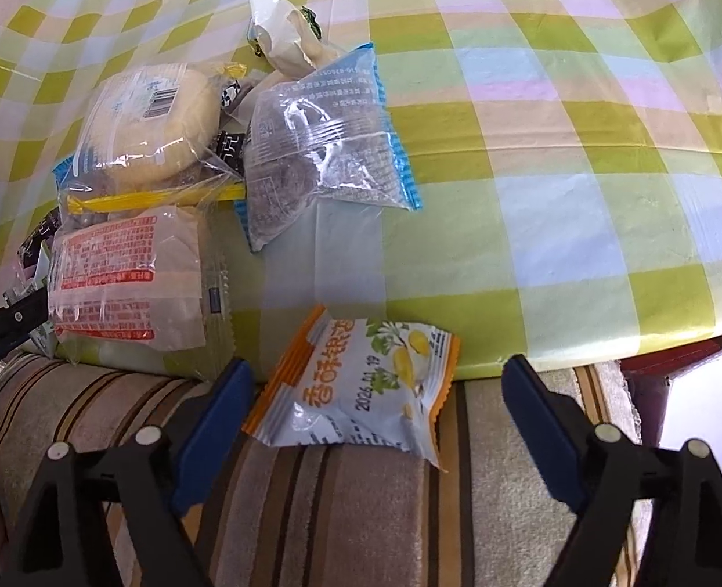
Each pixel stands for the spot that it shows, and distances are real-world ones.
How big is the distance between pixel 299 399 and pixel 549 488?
0.251ft

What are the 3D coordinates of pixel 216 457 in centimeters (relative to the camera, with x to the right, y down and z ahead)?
(-3.8, 4.4, 8.2)

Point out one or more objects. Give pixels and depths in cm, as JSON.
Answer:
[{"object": "orange-edged packet", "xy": [363, 390], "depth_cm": 10.3}]

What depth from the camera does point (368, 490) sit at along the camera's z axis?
0.334 feet

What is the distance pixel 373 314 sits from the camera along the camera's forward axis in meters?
0.150

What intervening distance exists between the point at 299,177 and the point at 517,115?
12.8cm

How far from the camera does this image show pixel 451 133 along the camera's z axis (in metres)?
0.171

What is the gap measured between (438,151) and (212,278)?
0.407 feet

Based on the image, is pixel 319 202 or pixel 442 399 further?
pixel 319 202

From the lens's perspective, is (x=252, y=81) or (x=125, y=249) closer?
(x=125, y=249)

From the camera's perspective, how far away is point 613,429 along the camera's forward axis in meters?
0.065

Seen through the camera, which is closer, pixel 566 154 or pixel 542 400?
pixel 542 400

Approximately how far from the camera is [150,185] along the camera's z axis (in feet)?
0.438

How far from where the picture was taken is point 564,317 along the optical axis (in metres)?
0.134

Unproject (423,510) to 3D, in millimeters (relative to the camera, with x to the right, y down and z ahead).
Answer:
(18, 68, 95)

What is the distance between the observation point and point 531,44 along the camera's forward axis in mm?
185

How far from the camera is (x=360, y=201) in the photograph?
5.88 inches

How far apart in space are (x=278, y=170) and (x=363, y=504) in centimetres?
12.5
